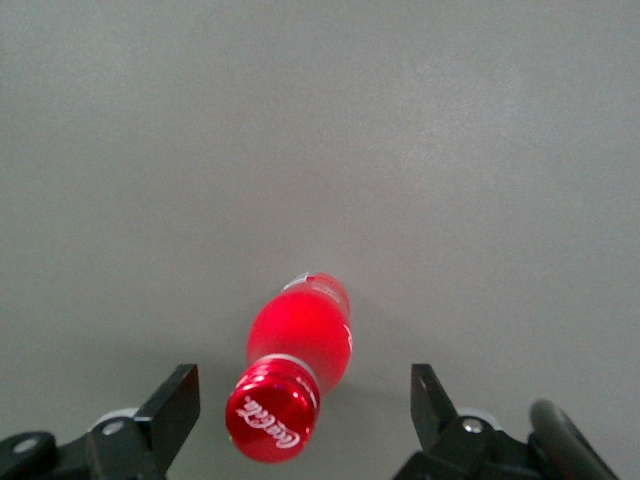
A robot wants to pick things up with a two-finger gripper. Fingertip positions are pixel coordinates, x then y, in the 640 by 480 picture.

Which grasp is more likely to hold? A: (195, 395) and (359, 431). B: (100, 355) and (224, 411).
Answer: A

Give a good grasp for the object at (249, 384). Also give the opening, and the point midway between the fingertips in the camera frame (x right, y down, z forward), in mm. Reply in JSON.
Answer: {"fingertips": [[218, 358], [348, 402]], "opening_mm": 48, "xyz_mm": [-14, 49, 133]}

